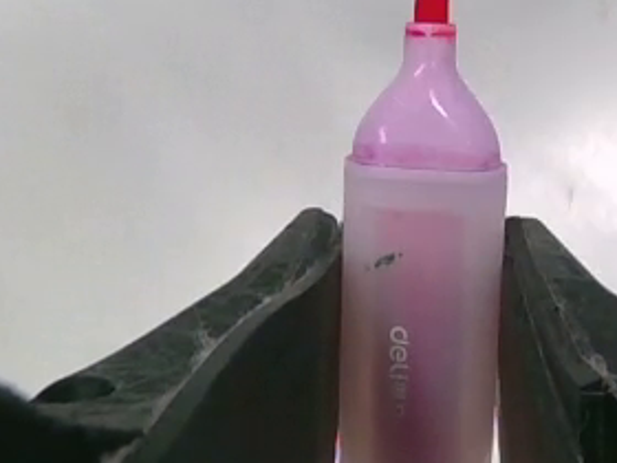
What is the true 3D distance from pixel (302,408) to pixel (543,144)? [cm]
about 19.6 cm
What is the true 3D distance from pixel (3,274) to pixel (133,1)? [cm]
about 11.0 cm
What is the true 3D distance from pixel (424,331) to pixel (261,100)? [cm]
about 19.1 cm
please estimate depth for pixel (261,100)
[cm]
about 30.4 cm
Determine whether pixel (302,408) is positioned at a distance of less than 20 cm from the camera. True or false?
true
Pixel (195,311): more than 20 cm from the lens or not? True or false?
false
